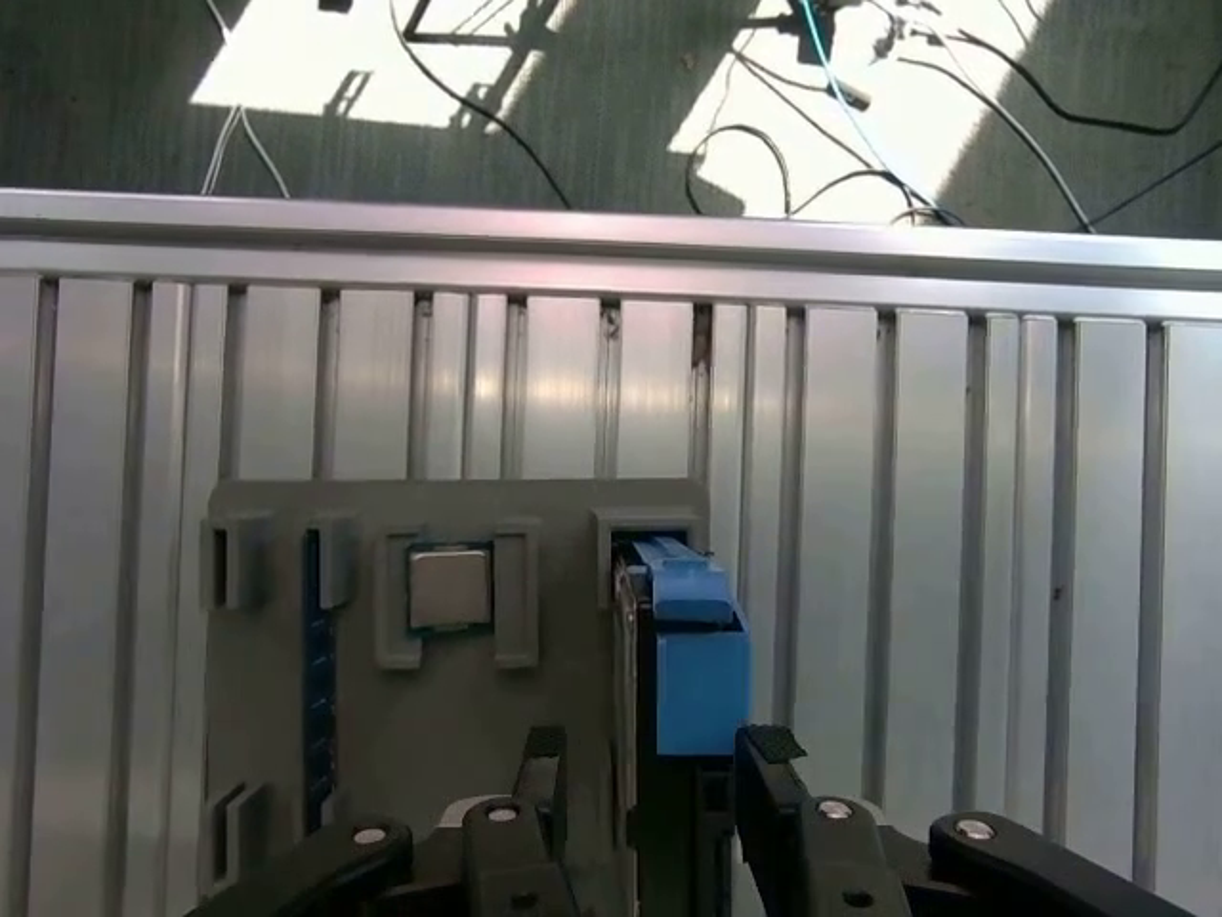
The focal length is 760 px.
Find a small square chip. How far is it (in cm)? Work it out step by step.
Location: (447, 585)
Endpoints: (409, 588), (491, 588)
Size in pixels = 491 - 409 = 82 px
Actual size ≈ 3.2 cm
Distance = focal length * actual size / size in pixels = 760 * 3.2 / 82 = 29.7 cm
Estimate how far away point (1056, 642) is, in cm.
32.7
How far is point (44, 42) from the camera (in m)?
1.160
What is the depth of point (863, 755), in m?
0.324
